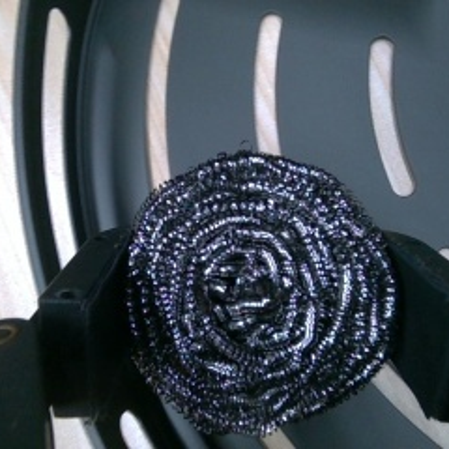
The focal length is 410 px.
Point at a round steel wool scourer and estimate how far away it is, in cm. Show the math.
Location: (262, 285)
Edges: (130, 289), (395, 298)
Apparent size = sqrt((395 - 130)**2 + (298 - 289)**2) = 265 px
Actual size ~ 5.3 cm
Depth = focal length * actual size / apparent size = 410 * 5.3 / 265 = 8.2 cm
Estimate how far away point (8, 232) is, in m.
0.155
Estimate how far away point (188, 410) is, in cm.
8.0
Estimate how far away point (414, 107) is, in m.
0.138
